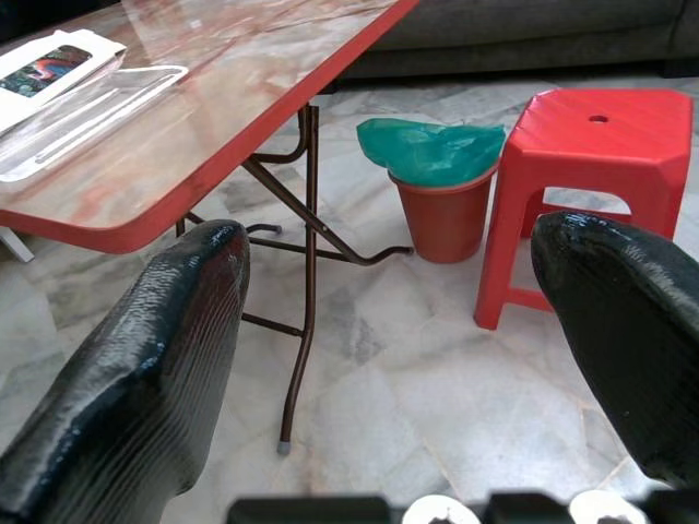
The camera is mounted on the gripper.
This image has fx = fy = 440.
how far apart pixel <411, 263> and pixel <433, 483>
1) 3.332 m
2) 0.992 m
3) 1.818 m
4) 0.541 m
4) 0.541 m
Determine the distance from pixel <577, 231> to pixel <108, 155>.
1) 0.309 m
2) 0.170 m
1) 0.309 m
What's the as-the-crow-flies distance from pixel <498, 453> to pixel <606, 383>?
1) 0.778 m
2) 1.242 m
1) 0.778 m
For this photo, is pixel <498, 453> or pixel <665, 161> closer to the camera?
1) pixel <665, 161>
2) pixel <498, 453>
1) pixel <665, 161>
am i right that pixel <433, 483> is further from camera than pixel <108, 155>
1) Yes
2) No
1) Yes
depth check: pixel <411, 263> beyond pixel <577, 231>?
1) No
2) Yes
2) Yes
